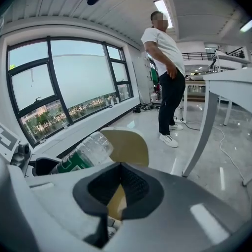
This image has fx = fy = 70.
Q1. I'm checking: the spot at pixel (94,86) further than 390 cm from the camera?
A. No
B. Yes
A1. A.

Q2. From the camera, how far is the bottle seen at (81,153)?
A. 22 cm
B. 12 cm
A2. B.

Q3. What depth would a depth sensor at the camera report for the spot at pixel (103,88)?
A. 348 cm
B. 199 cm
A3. B.

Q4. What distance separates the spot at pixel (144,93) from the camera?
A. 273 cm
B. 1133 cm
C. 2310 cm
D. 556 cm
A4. A.

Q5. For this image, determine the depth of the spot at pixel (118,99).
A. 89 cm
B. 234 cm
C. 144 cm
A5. B.

